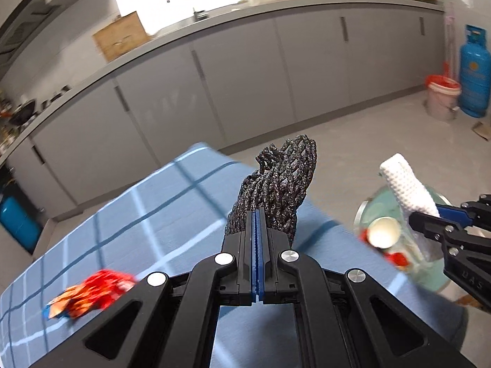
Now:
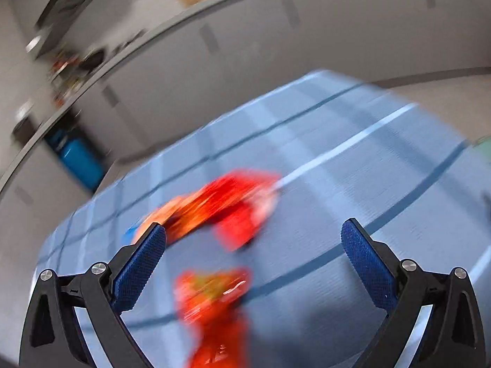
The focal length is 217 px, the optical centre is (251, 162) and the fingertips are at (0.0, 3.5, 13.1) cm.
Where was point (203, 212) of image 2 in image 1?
[89, 298]
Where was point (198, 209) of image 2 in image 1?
[86, 295]
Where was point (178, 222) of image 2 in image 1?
[76, 304]
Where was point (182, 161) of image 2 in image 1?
[82, 245]
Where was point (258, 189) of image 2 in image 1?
[121, 283]
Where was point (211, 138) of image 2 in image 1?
[98, 226]
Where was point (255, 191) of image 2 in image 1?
[120, 285]
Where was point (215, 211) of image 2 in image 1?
[97, 298]
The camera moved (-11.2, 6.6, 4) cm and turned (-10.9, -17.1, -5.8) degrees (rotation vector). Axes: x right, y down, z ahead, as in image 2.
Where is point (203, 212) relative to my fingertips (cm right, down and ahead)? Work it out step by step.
Same point in image 1: (89, 298)
Lens distortion: too large to triangulate
Estimated depth: about 22.6 cm
Right of the camera: about -5.2 cm
Down from the camera: about 5.4 cm
Offset = (right, down, depth) - fingertips = (-5.2, 5.4, 22.6) - (0.0, 3.5, 13.1) = (-5.2, 1.9, 9.5) cm
Between the fingers? no
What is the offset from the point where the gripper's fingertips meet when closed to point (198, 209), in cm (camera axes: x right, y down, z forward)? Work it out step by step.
Same point in image 1: (86, 295)
Lens distortion: too large to triangulate
Estimated depth: about 22.8 cm
Right of the camera: about -5.8 cm
Down from the camera: about 5.2 cm
Offset = (right, down, depth) - fingertips = (-5.8, 5.2, 22.8) - (0.0, 3.5, 13.1) = (-5.8, 1.7, 9.7) cm
Between the fingers? no
